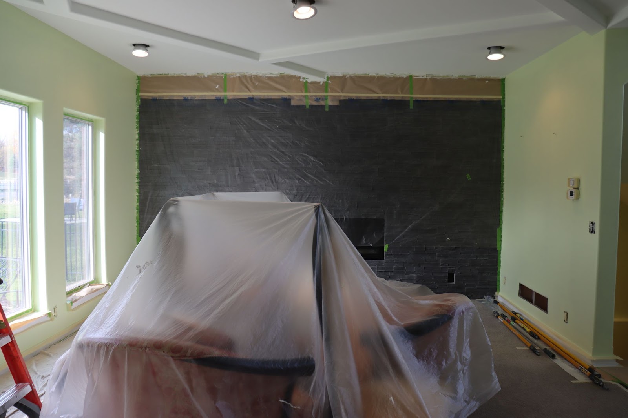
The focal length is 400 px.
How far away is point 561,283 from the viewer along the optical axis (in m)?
3.23

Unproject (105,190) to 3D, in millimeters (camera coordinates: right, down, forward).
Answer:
(-2000, -175, 3861)

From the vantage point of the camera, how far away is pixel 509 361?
9.71 ft

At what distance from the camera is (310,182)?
4.38 m

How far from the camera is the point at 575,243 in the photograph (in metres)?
3.05

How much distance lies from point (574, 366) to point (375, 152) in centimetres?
258

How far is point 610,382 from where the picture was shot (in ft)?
8.64

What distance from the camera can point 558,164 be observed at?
3307 mm

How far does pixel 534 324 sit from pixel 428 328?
7.43ft

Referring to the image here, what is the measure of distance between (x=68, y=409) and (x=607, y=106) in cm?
361

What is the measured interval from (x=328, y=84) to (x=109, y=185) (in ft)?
8.08

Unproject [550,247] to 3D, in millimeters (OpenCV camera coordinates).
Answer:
(2004, 325, 3412)

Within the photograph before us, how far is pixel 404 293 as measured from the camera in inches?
79.3

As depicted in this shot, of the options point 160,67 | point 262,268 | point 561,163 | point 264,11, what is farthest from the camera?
point 160,67

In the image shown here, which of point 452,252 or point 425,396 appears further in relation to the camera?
point 452,252

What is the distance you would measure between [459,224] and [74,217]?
12.5ft

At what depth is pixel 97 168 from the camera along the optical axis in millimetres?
3848

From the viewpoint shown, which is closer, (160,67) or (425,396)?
(425,396)

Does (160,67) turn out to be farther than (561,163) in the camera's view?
Yes

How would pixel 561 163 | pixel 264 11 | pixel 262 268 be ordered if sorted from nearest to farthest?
pixel 262 268
pixel 264 11
pixel 561 163

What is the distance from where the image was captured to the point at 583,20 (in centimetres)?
262

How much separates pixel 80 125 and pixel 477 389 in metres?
3.78

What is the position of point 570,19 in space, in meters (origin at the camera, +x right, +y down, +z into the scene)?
(1.66, -1.23, 2.61)
